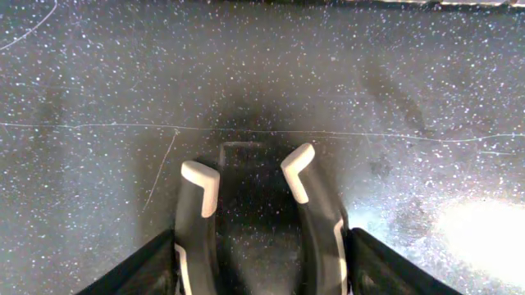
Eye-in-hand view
[request] Operator check: the thin scratch at pixel x=175, y=129 left or right of TCP?
[reply] Left
[request] Seen from my wrist camera, is the thin scratch at pixel x=175, y=129 above or below my line, and how far?
[reply] 1.5 in up
[request] How far to go forward till I'm level with the thin scratch at pixel x=175, y=129?
[reply] 0.6 in
